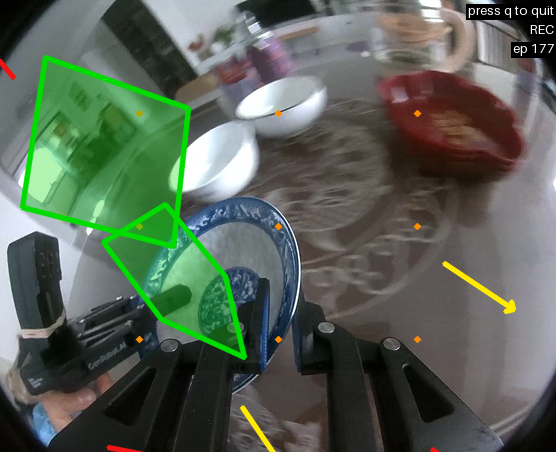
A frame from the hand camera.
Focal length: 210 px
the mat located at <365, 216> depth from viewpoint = 181 mm
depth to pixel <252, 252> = 153 mm
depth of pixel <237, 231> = 161 mm
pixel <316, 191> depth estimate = 215 mm
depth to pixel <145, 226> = 323 mm
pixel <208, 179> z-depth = 257 mm
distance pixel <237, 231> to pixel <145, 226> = 255 mm
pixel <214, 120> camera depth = 414 mm
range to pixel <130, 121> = 3197 mm
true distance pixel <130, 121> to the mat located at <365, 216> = 4782 mm
